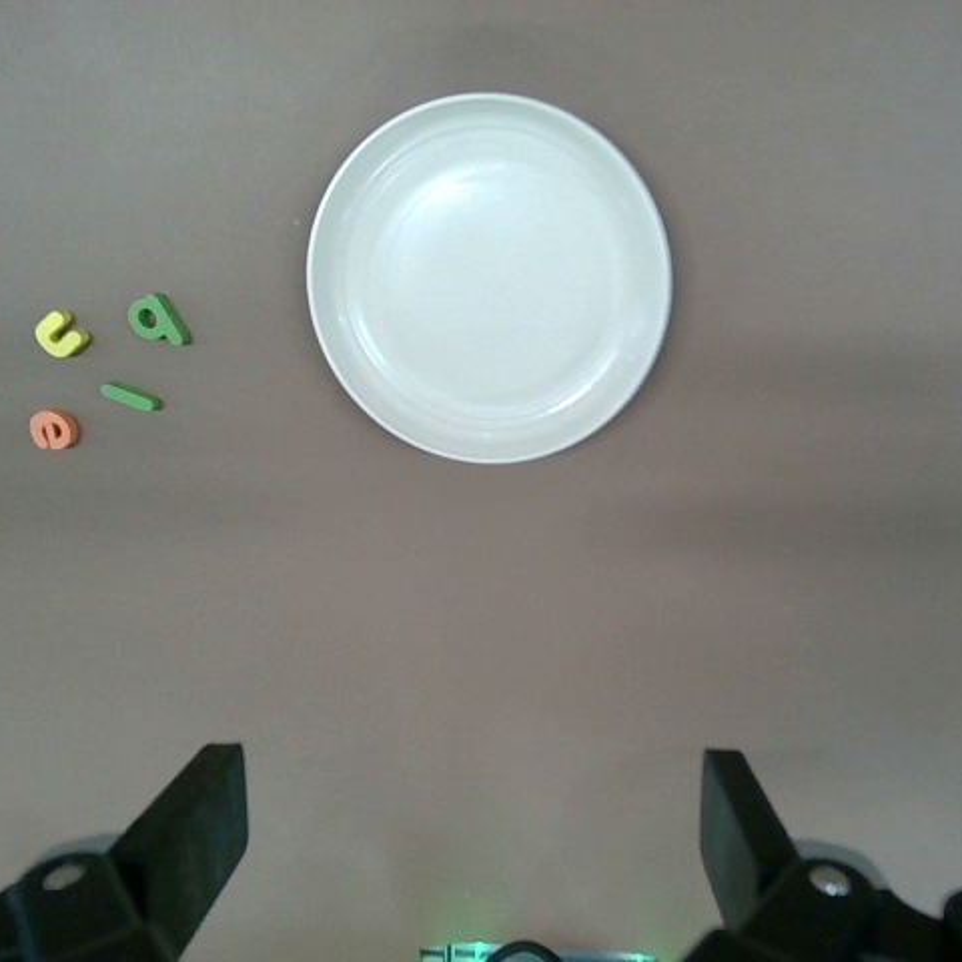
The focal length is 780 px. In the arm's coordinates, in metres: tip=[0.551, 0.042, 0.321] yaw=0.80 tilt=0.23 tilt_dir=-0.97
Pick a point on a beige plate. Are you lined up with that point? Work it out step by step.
Beige plate: pixel (490, 275)
Where the gripper would land: (531, 406)
Error right in the image ≈ -0.023 m
Error up in the image ≈ 0.077 m
Image right, in the arm's axes = (cos(yaw), sin(yaw)) = (cos(0.80), sin(0.80)) = (0.697, 0.717)
Image up, in the arm's axes = (-sin(yaw), cos(yaw)) = (-0.717, 0.697)
Move = error right × image right + error up × image up = -0.023 × (0.697, 0.717) + 0.077 × (-0.717, 0.697) = (-0.071, 0.037) m
New position = tip + move = (0.551, 0.042) + (-0.071, 0.037) = (0.480, 0.079) m
Length of the move = √((-0.071)² + 0.037²) = 0.080 m
Lined up (within 0.02 m)? 0.080 ≥ 0.02, so no
